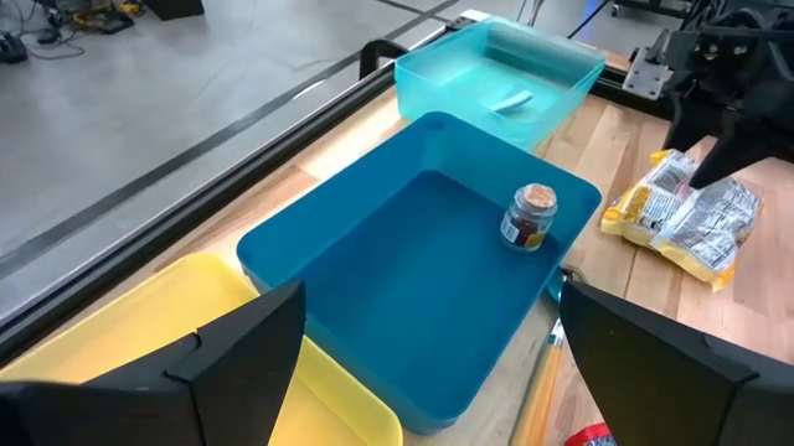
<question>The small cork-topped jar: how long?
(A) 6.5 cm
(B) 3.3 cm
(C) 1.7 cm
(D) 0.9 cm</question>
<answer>A</answer>
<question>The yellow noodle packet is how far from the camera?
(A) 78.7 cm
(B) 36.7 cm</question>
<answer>B</answer>
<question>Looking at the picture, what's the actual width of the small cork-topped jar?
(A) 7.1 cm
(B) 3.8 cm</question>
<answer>B</answer>
